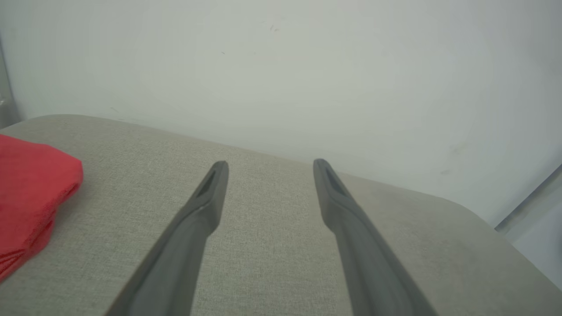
- depth at the spot at (70, 302): 161 mm.
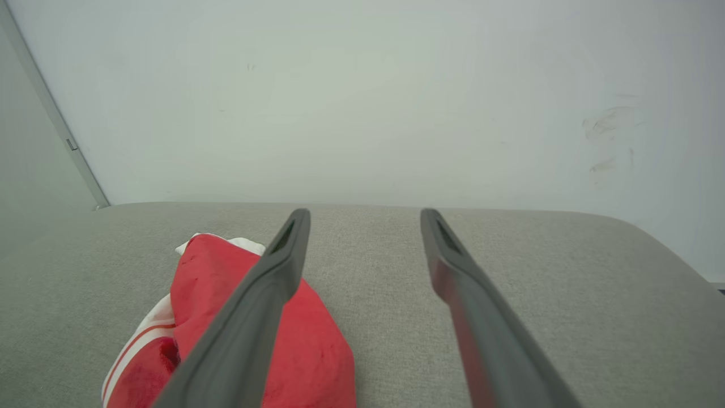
- depth at the garment seen at (209, 283): 234 mm.
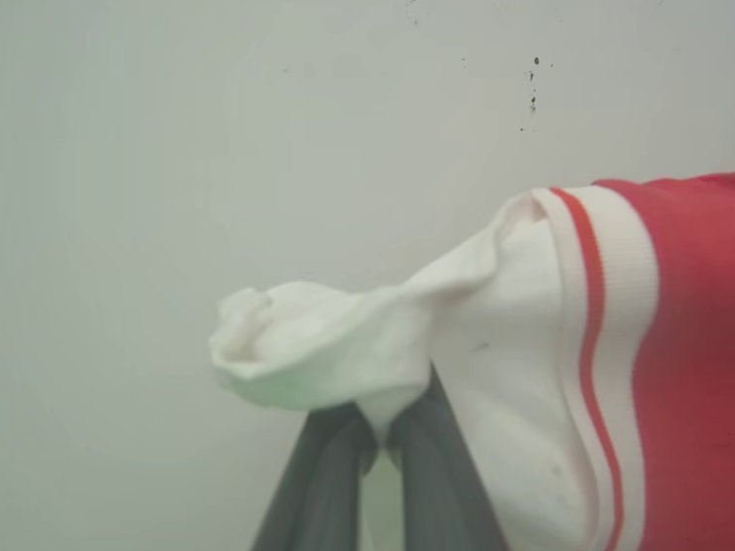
- depth at the spot at (105, 206): 319 mm.
